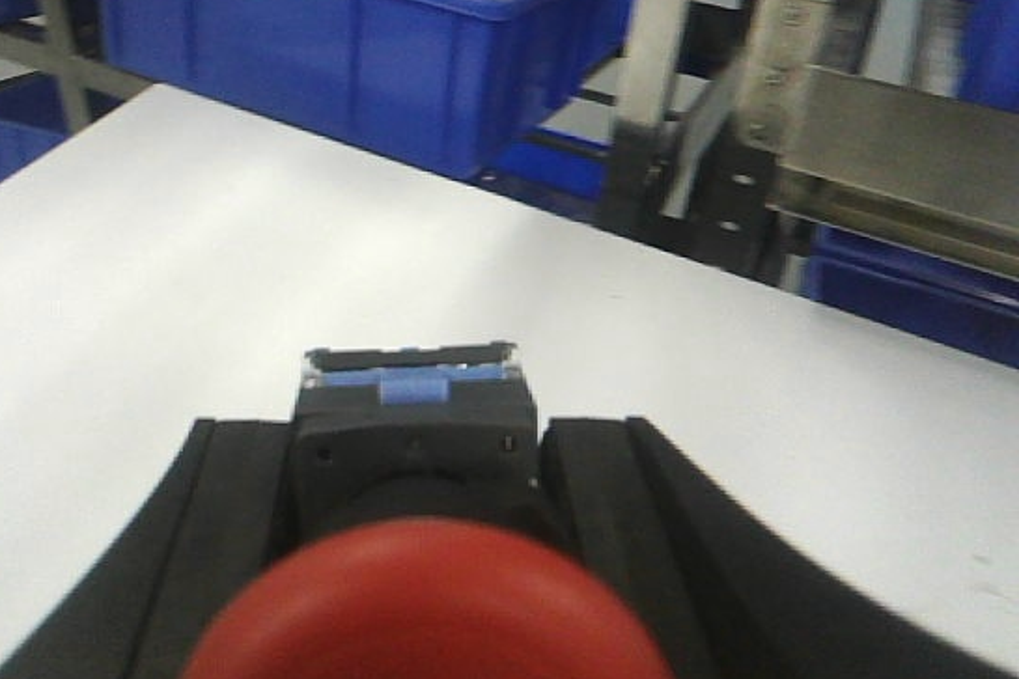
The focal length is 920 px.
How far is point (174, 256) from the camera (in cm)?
67.7
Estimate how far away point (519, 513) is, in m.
0.102
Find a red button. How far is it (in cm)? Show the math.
Pixel: (418, 644)
Endpoints: (217, 617), (637, 617)
Apparent size = 637 - 217 = 420 px
Actual size ≈ 3.4 cm
Depth = focal length · actual size / apparent size = 920 · 3.4 / 420 = 7.4 cm
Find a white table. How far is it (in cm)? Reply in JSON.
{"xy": [107, 329], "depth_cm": 61.7}
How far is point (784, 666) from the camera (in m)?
0.070
